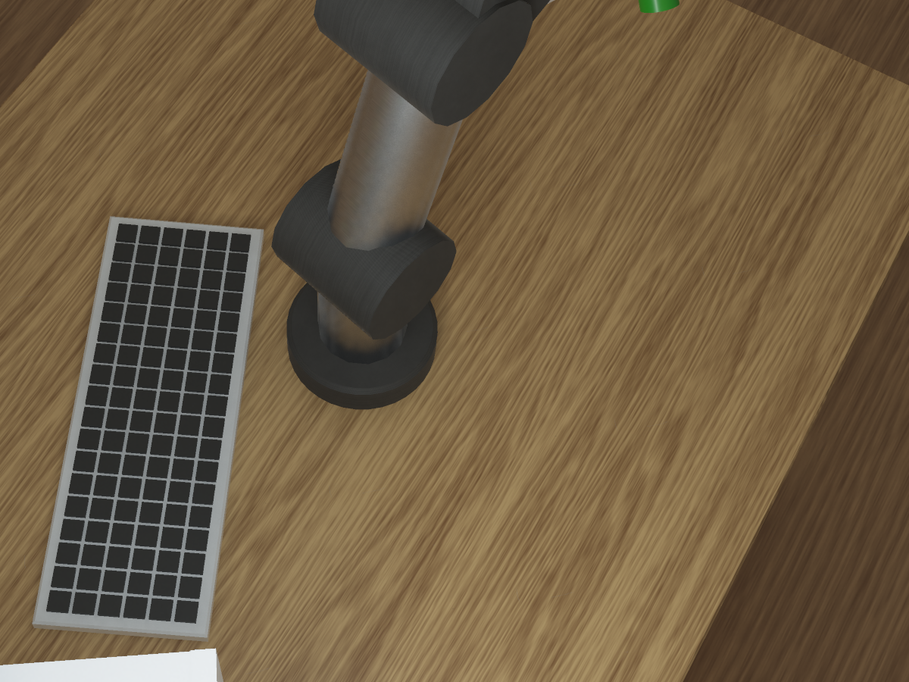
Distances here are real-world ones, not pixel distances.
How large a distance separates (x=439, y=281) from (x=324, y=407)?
0.16 meters

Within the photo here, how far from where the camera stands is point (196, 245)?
1355 millimetres

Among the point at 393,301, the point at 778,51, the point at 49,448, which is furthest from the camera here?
the point at 778,51

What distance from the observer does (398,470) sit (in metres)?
1.29

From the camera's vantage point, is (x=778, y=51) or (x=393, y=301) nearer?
(x=393, y=301)

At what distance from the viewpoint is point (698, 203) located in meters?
1.43

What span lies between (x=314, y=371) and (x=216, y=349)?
87 mm

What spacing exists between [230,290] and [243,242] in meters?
0.05

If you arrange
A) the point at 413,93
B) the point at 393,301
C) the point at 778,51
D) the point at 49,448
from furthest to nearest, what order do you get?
the point at 778,51, the point at 49,448, the point at 393,301, the point at 413,93

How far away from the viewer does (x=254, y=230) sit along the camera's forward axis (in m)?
1.37

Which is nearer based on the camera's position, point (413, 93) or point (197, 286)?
point (413, 93)

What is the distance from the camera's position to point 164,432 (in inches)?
50.20

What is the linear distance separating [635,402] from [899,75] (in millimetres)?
1307

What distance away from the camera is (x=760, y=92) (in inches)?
58.55

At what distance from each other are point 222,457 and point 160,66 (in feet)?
1.30

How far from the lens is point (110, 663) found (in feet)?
2.97

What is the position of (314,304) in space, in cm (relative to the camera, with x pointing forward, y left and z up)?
(131.6, 11.4, 3.0)

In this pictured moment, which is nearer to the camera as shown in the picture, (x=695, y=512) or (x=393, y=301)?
(x=393, y=301)

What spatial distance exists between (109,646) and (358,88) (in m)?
0.55

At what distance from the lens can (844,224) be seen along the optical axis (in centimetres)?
142.5

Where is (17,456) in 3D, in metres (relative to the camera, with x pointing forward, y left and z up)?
(1.275, 0.345, -0.091)

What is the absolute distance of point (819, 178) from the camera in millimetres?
1447

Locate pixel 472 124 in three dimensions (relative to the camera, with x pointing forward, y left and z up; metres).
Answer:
(1.451, -0.016, 0.194)
